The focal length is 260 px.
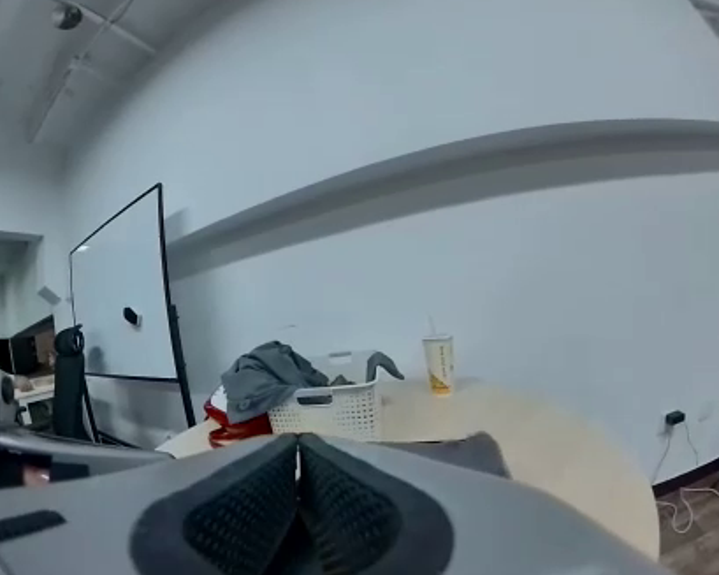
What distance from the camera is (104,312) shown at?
1.028 metres

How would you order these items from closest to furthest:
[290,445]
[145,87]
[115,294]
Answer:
[290,445]
[115,294]
[145,87]

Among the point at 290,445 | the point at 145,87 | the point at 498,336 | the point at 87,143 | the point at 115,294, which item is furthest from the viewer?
the point at 87,143

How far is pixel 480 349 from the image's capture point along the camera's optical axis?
0.909 meters

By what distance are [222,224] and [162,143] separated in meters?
0.727

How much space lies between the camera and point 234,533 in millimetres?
51

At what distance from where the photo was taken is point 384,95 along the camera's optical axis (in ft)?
2.789

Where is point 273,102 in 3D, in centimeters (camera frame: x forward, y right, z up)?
(95.5, -32.4, 78.5)

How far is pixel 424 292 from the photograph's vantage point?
3.146ft

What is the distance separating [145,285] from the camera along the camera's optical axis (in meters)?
0.930

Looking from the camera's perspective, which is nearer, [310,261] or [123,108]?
[310,261]

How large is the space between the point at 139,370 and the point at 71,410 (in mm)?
455

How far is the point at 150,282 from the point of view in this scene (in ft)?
3.027

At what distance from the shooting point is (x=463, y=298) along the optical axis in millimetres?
929

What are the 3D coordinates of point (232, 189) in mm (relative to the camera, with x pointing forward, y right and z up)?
(990, -512, 424)

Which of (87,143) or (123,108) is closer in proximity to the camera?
(123,108)

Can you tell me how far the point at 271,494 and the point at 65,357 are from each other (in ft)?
5.714

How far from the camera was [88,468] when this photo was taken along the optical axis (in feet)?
0.201

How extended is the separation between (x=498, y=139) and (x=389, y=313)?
698 mm

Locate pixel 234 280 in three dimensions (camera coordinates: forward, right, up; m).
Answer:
(1.150, -0.582, 0.039)

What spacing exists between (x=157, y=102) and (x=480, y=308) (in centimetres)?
206.4

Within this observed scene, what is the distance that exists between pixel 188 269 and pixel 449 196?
4.206 ft

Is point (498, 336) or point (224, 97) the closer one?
point (498, 336)
